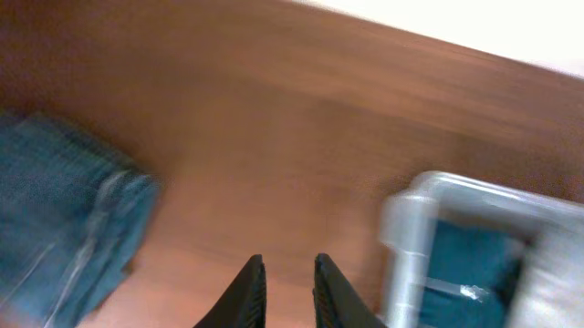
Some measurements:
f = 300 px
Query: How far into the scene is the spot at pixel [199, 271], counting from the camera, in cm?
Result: 40.7 cm
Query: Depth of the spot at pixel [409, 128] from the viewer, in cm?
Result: 45.6 cm
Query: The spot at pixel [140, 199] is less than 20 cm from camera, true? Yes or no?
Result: no
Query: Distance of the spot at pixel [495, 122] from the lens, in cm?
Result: 46.6 cm
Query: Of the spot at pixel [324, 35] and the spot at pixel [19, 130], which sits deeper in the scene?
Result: the spot at pixel [324, 35]
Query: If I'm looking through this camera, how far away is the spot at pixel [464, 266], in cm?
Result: 34.8 cm
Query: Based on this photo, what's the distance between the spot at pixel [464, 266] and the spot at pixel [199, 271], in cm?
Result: 33.8 cm
